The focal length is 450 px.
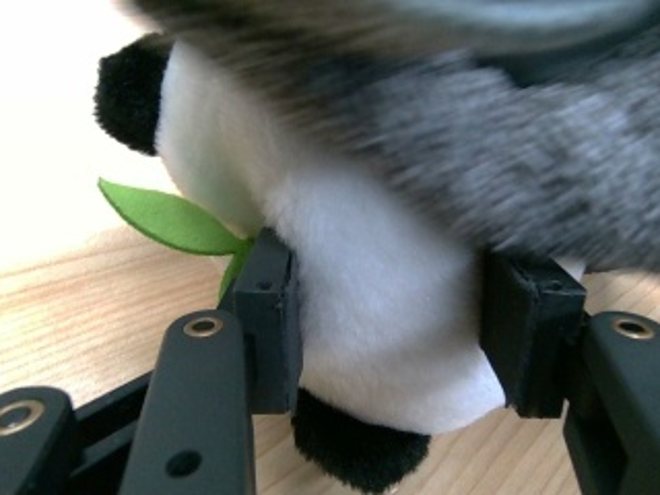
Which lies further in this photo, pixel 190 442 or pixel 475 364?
pixel 475 364

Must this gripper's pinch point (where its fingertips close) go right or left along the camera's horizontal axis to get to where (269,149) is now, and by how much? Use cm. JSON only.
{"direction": "left", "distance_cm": 2.5}

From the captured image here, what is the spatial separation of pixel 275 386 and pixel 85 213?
12.1cm

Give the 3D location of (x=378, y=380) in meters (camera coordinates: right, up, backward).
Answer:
(0.010, -0.028, -0.093)

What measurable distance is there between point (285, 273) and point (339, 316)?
0.016 meters

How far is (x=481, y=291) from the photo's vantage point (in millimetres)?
88

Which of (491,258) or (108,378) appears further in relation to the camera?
(108,378)

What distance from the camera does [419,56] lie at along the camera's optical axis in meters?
0.078

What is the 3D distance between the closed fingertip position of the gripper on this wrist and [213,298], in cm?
7.2

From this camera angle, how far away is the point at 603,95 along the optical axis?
0.076m

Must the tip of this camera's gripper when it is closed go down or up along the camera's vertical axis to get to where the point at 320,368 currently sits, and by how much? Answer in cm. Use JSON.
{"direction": "down", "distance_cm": 2.3}

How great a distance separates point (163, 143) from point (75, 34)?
17.1cm

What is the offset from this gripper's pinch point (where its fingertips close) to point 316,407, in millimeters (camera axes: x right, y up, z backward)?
(-16, -38, -1)

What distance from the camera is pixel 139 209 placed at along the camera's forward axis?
0.102m

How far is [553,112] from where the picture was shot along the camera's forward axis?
3.04 inches

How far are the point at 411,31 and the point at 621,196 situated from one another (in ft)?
0.151

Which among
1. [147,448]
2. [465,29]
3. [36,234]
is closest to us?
[147,448]

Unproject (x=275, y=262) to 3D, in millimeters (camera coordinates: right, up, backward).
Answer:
(-10, -3, -82)

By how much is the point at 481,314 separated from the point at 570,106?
4.2cm

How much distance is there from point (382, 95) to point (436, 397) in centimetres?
6.3

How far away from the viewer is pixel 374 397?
95 mm

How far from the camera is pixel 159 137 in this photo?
10.5 centimetres

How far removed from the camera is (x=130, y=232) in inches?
6.44

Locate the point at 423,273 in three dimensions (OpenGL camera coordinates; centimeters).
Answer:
(1.8, -0.5, -8.3)

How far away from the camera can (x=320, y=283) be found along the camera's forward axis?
0.088 meters

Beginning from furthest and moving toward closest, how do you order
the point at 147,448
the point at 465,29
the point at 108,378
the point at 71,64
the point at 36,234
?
1. the point at 71,64
2. the point at 36,234
3. the point at 108,378
4. the point at 465,29
5. the point at 147,448

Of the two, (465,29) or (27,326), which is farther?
(27,326)
